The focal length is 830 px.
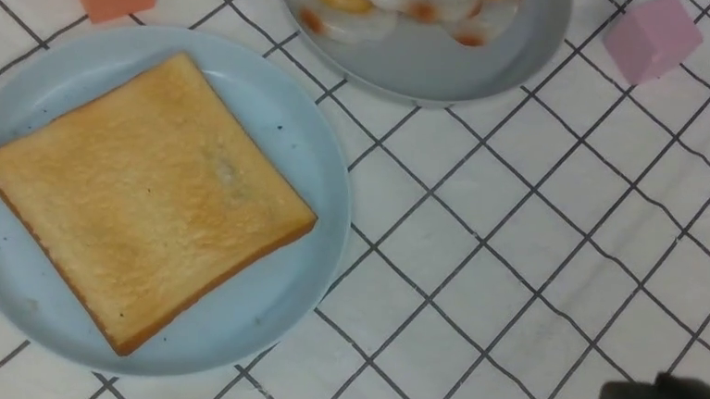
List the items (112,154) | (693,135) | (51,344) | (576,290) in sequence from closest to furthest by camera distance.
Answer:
(51,344)
(112,154)
(576,290)
(693,135)

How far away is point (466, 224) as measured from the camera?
0.459 meters

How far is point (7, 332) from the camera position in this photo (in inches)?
14.92

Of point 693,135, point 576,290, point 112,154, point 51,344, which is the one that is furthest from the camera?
point 693,135

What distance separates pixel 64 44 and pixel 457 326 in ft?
0.811

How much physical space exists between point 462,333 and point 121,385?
0.566ft

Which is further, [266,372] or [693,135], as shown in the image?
[693,135]

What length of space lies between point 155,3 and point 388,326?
0.728ft

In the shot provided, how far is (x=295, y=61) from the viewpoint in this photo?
1.561 feet

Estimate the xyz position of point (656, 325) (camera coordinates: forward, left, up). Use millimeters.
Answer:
(461, -165, -69)

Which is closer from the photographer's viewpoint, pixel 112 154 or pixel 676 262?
pixel 112 154

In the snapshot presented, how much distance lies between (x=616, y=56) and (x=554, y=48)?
0.170 feet

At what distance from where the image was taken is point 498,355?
1.415 ft

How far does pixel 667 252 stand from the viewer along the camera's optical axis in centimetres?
48.2

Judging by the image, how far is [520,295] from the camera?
0.449m

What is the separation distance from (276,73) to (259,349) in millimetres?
152

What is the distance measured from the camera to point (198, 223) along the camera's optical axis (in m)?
0.404

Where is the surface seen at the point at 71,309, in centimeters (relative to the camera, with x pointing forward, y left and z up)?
(38.6, 13.3, -5.2)

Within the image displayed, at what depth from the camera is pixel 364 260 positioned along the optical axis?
436 mm

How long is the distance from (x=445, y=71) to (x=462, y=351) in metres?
0.167

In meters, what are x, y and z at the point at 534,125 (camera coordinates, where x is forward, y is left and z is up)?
(0.497, -0.105, 0.043)

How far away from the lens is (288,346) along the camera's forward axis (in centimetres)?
40.6

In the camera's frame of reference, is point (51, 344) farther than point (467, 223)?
No
